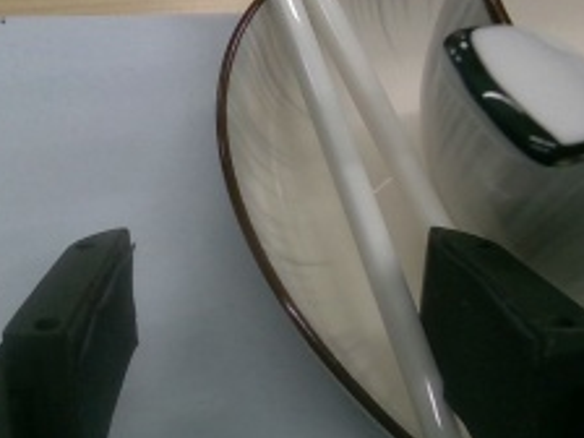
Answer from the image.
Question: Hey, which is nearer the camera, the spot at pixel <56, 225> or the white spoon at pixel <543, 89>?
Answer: the white spoon at pixel <543, 89>

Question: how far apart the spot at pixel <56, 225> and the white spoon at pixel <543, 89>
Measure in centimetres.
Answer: ~11.1 cm

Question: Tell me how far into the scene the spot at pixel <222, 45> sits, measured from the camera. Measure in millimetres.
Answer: ~183 mm

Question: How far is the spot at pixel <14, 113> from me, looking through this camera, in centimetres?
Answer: ~14.7 cm

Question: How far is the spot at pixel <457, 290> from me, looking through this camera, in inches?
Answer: ~3.3 in

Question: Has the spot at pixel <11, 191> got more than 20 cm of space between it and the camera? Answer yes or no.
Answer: no

